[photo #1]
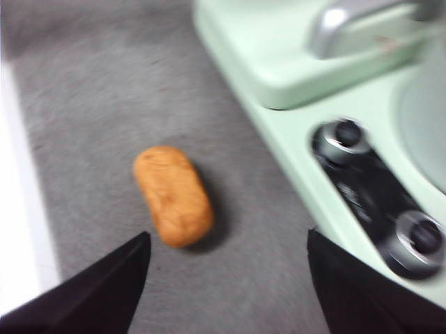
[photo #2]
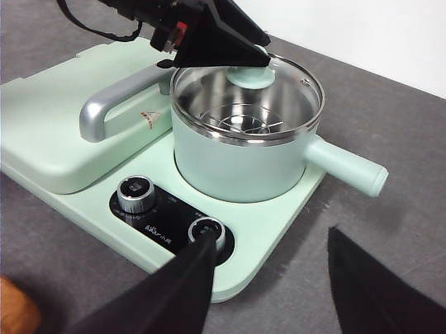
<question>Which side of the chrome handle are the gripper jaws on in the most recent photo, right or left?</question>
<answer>right</answer>
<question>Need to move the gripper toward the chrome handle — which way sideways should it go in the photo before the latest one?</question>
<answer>right</answer>
